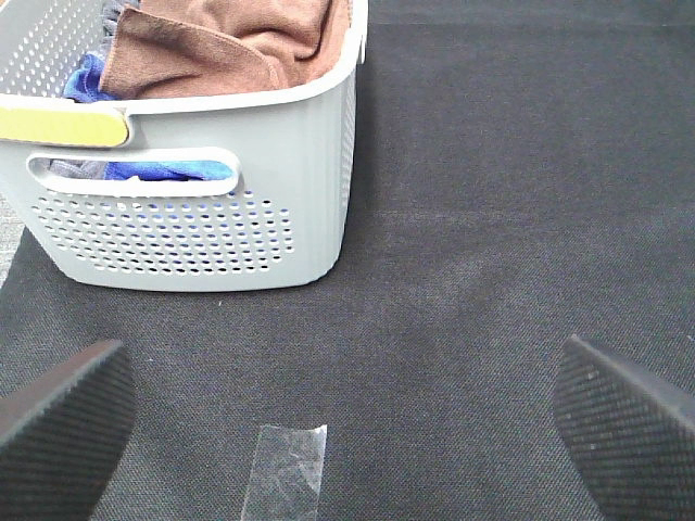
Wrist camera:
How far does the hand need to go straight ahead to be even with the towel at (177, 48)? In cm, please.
About 37.8 centimetres.

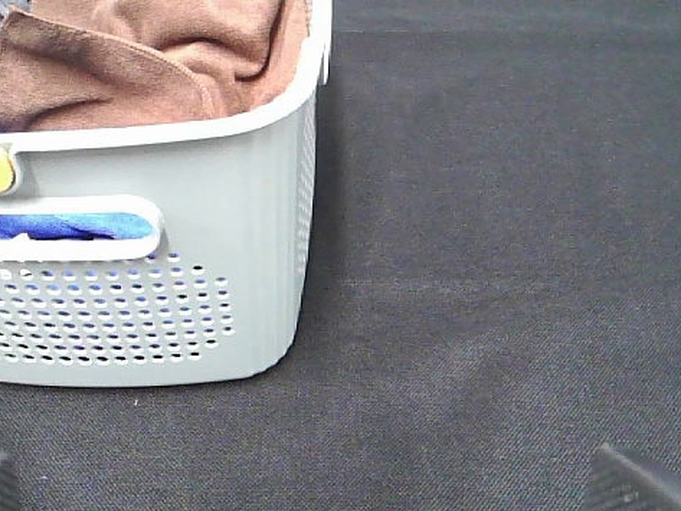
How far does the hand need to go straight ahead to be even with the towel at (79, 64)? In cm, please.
About 37.9 centimetres.

